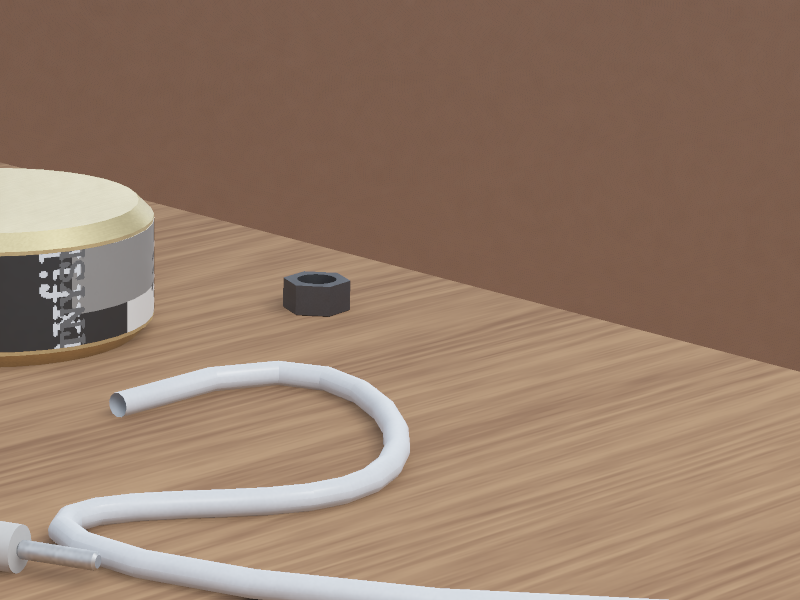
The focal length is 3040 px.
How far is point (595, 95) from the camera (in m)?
4.480
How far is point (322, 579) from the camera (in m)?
0.607
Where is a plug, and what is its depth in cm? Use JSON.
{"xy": [30, 550], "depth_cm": 62.0}
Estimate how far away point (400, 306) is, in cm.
83.7
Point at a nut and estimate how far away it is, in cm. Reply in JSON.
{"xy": [316, 294], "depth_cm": 82.3}
